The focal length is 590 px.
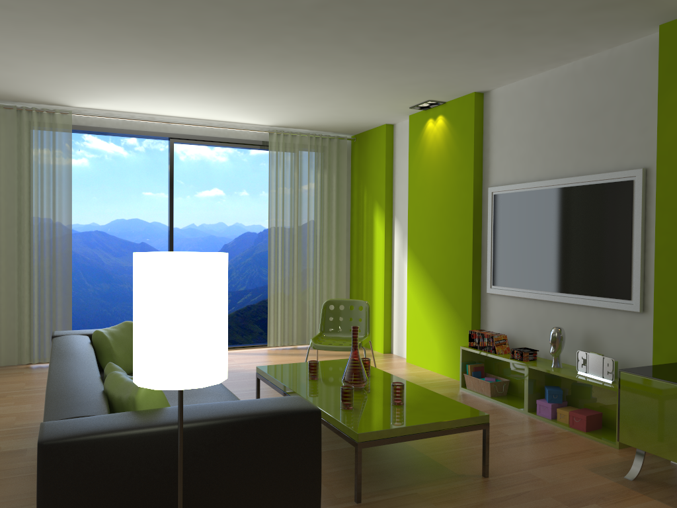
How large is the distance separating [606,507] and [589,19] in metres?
2.74

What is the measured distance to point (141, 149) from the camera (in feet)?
40.4

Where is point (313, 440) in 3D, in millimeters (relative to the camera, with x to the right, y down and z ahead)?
(-100, 731, 2303)

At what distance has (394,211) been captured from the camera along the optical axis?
22.1 feet

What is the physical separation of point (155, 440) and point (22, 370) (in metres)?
4.46

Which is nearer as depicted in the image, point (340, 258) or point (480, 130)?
point (480, 130)

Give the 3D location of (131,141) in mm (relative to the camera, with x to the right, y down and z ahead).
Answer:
(-4313, -2353, 12239)

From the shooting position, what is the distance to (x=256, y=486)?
220 centimetres

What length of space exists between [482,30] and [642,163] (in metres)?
1.36

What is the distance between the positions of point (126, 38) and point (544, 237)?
3368 mm

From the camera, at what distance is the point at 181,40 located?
3.96 m

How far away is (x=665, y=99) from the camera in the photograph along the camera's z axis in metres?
3.58

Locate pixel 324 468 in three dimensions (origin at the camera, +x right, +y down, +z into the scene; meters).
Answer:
(-0.08, 1.21, 3.31)

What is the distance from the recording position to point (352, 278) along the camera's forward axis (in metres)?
7.48

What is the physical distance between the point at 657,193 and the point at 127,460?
3.32 m

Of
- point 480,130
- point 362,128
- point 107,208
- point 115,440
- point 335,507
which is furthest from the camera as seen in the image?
point 107,208

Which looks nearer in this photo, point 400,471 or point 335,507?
point 335,507

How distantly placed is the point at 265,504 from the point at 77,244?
10829 mm

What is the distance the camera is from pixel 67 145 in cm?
599

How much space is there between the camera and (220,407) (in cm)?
227

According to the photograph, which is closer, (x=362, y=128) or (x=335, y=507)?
(x=335, y=507)

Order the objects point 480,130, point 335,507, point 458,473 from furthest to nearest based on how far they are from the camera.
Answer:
point 480,130 > point 458,473 > point 335,507

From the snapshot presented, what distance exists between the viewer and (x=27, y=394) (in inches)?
190
